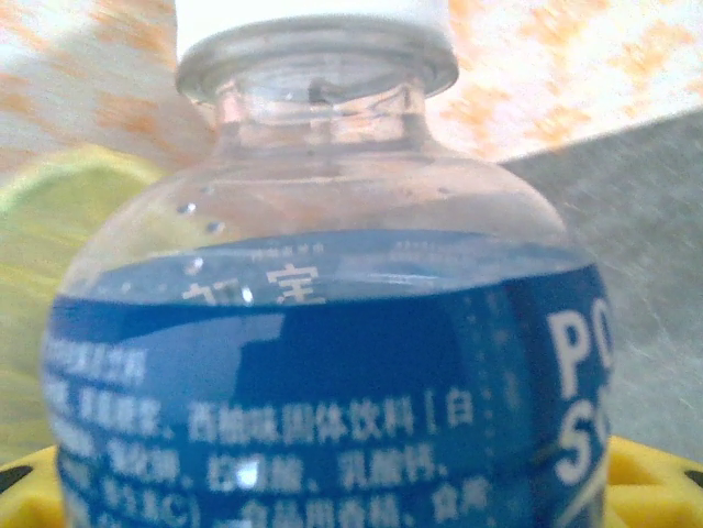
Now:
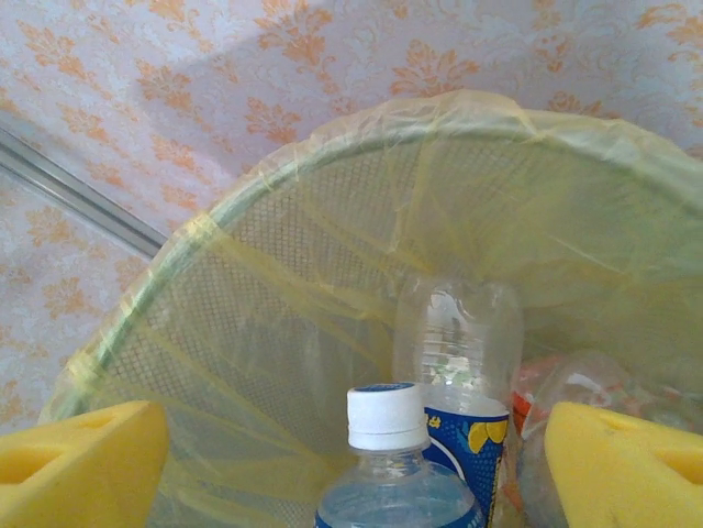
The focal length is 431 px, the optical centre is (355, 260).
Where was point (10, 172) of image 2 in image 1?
out of view
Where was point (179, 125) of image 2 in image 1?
out of view
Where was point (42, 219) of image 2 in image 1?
out of view
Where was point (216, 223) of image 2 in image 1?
out of view
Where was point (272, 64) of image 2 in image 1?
out of view
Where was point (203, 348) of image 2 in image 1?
out of view
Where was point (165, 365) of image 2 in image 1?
out of view
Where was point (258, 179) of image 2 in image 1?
out of view
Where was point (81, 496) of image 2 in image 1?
on the gripper
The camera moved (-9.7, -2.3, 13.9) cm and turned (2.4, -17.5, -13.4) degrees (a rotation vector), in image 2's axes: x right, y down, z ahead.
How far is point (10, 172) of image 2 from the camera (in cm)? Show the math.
Same point in image 1: out of view, so can't triangulate
Estimated depth ≈ 50.4 cm
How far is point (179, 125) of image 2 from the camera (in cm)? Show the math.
Same point in image 1: out of view, so can't triangulate
Estimated depth ≈ 39.2 cm
